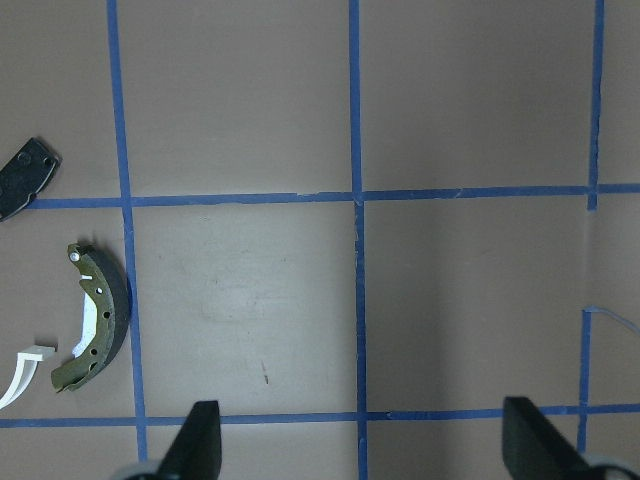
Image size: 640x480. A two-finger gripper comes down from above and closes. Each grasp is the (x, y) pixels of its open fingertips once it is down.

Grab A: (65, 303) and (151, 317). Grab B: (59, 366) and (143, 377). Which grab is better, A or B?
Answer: A

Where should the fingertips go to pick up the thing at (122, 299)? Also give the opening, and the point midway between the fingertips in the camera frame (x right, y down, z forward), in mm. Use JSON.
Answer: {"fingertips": [[76, 316], [137, 327]], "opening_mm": 63, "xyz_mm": [-230, 86, 486]}

